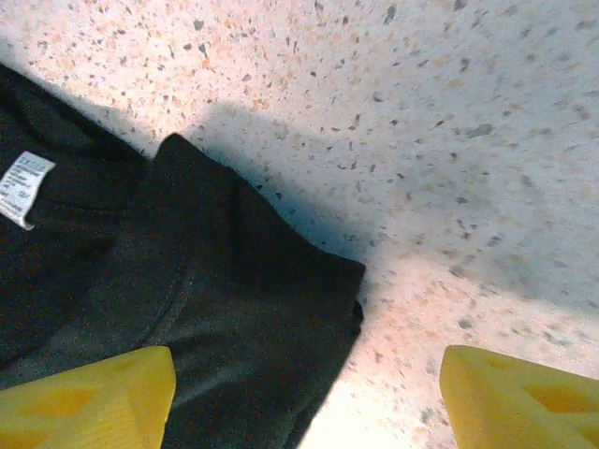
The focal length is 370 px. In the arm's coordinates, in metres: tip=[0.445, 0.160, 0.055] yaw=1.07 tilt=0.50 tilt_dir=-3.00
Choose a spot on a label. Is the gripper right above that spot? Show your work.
Label: pixel (21, 180)
Where the gripper would land: (329, 333)
Gap right in the image ≈ -0.122 m
Gap up in the image ≈ 0.052 m
Image right, in the arm's axes = (cos(yaw), sin(yaw)) = (cos(1.07), sin(1.07)) = (0.480, 0.877)
Image up, in the arm's axes = (-sin(yaw), cos(yaw)) = (-0.877, 0.480)
Move = gap right × image right + gap up × image up = -0.122 × (0.480, 0.877) + 0.052 × (-0.877, 0.480) = (-0.104, -0.082) m
Target = tip + move = (0.445, 0.160) + (-0.104, -0.082) = (0.341, 0.078) m
Length of the move = √((-0.104)² + (-0.082)²) = 0.132 m
Lined up (within 0.02 m)? 0.132 ≥ 0.02, so no
